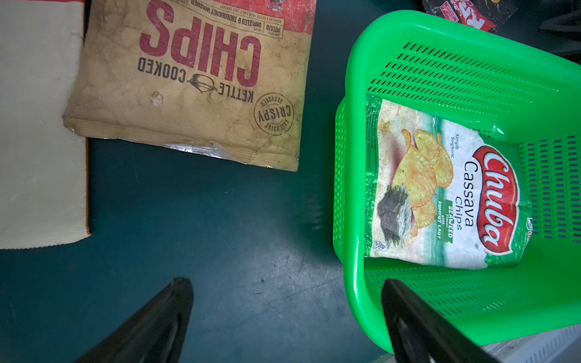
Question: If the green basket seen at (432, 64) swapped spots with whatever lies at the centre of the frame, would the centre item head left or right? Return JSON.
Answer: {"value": "right"}

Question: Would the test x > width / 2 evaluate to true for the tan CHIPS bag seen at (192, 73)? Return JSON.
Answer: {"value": "no"}

